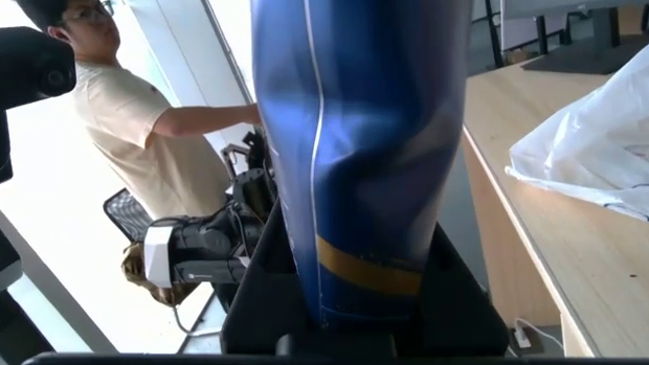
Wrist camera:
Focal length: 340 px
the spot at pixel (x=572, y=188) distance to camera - 35.9 centimeters
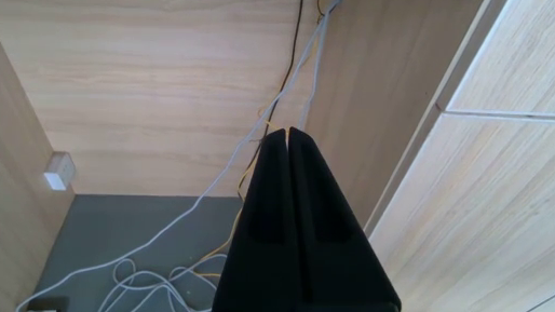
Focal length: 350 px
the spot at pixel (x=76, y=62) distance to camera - 80.8 centimeters
